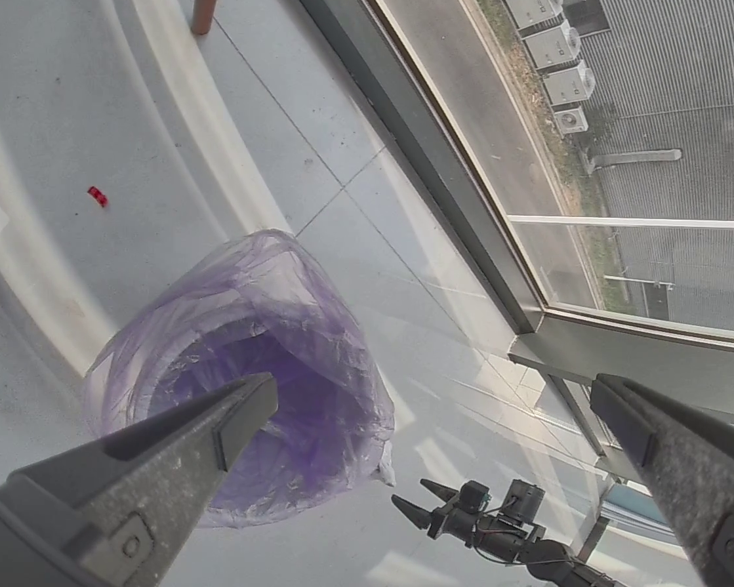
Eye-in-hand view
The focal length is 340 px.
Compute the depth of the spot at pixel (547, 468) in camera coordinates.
The depth is 137.6 centimeters.
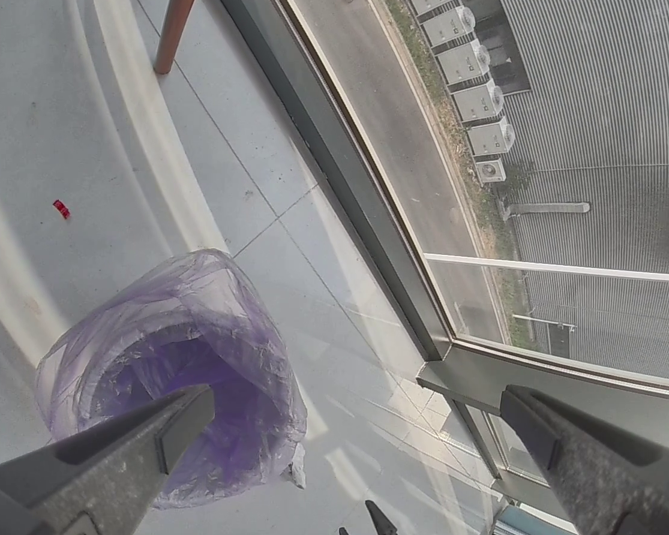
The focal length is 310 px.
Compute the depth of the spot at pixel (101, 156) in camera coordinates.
The depth is 39.0 centimeters.
